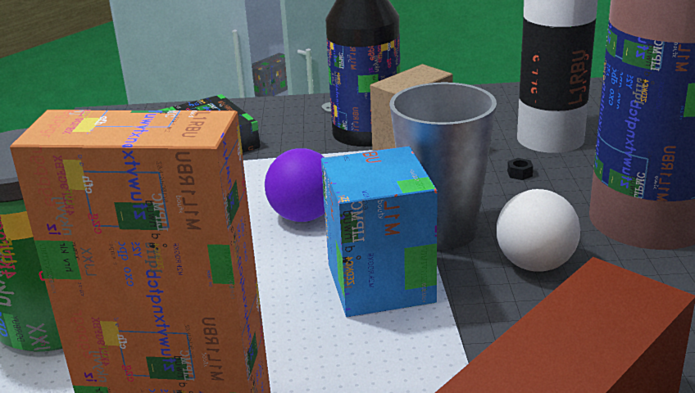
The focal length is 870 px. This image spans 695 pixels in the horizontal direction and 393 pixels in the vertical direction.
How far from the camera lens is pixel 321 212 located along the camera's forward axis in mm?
661

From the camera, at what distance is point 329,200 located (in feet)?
1.86

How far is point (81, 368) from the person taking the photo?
0.44 m

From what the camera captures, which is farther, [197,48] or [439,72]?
[197,48]

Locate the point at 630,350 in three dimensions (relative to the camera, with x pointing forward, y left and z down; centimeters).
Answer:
(42.5, -13.9, 7.5)

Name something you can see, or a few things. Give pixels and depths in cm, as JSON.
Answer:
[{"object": "box", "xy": [380, 230], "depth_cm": 54.1}, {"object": "cup", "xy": [448, 150], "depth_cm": 58.4}, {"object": "ball", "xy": [296, 185], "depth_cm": 64.3}]

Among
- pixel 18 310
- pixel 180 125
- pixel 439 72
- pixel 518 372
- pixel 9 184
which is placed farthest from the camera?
pixel 439 72

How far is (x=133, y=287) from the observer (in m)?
0.41

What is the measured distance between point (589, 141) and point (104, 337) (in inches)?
19.85

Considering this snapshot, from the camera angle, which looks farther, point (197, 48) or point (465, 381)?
point (197, 48)

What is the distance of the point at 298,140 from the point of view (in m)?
0.81

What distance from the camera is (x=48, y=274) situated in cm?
41.2

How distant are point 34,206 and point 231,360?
0.387 feet

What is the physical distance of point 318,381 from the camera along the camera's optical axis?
51.5cm

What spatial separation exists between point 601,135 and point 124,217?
36.9cm

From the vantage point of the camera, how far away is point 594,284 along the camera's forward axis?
1.555ft

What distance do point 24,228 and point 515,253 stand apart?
12.28 inches

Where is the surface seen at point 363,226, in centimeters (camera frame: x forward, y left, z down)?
(53.7, -1.0, 1.9)
